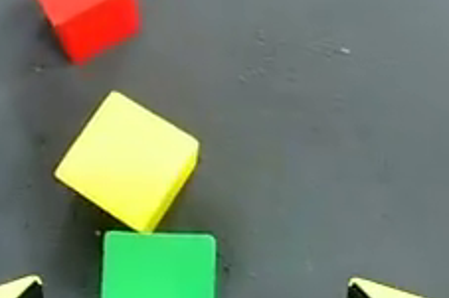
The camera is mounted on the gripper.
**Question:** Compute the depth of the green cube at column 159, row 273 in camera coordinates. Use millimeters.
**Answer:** 106 millimetres

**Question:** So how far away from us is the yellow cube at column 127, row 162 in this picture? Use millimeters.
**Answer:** 114 millimetres

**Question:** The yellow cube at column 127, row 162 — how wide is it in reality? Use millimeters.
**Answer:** 32 millimetres

